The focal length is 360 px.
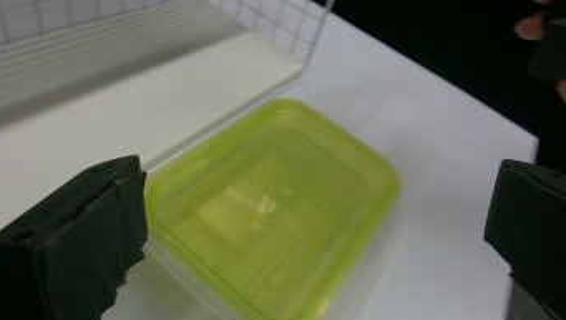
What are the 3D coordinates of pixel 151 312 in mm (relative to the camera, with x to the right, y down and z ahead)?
(-70, 82, 193)

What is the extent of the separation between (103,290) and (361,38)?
492mm

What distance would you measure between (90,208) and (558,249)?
90mm

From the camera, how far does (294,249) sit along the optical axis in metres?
0.239

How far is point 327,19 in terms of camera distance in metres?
0.515

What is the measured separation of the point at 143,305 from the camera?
0.193 meters

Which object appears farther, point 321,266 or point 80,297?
point 321,266

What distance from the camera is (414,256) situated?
0.884ft

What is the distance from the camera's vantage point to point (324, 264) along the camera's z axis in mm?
235

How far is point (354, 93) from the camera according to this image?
0.399 meters

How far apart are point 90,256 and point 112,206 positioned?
11 millimetres

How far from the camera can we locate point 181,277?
210 millimetres

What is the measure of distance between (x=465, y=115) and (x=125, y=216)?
448mm

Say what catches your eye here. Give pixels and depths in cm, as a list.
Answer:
- container (271, 218): 25.1 cm

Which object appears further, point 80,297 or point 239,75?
point 239,75

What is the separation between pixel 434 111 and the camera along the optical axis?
0.421 meters

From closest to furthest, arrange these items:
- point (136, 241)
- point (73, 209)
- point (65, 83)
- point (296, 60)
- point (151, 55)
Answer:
point (73, 209) < point (136, 241) < point (65, 83) < point (151, 55) < point (296, 60)

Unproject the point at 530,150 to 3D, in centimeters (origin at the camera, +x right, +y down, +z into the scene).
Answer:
(29.5, -1.2, 42.6)
